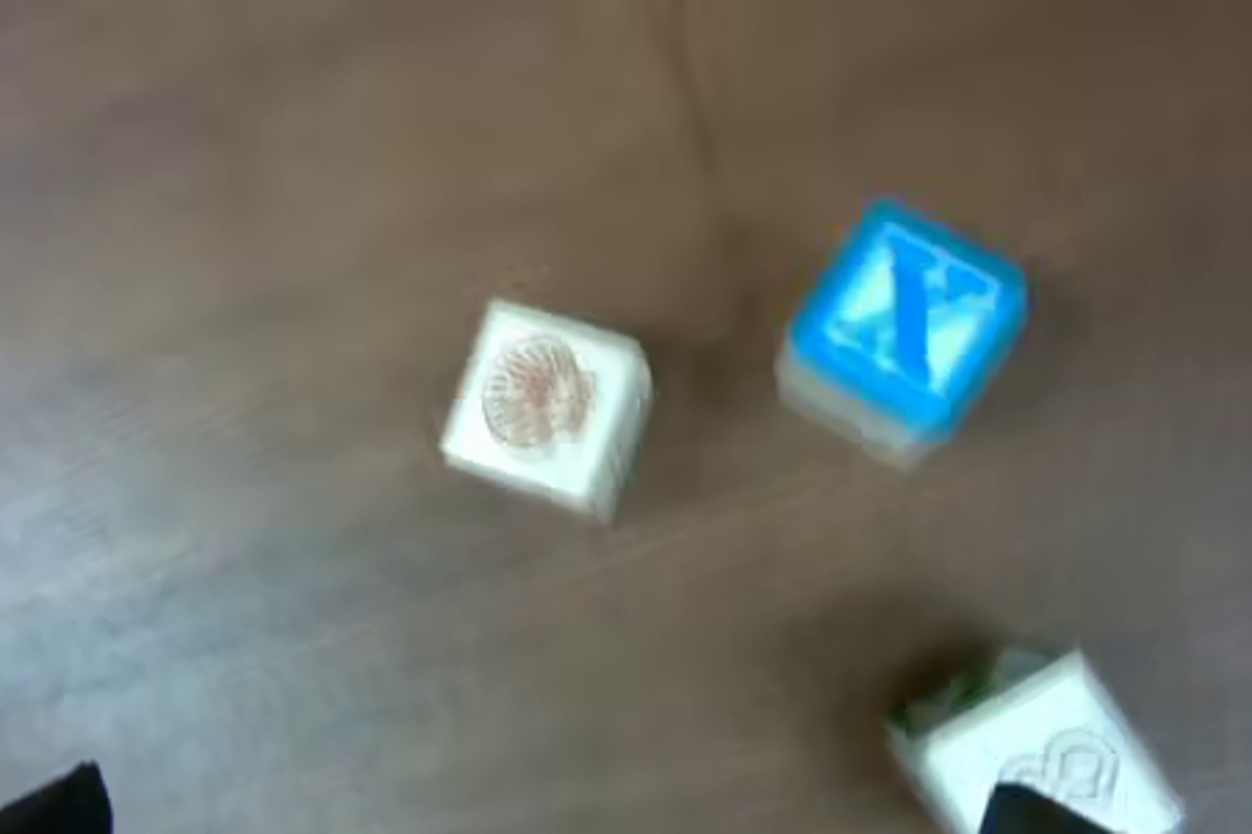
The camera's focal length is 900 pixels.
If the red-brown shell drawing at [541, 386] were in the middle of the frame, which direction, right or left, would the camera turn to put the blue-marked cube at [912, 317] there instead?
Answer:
right
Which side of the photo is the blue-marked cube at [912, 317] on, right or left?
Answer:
right
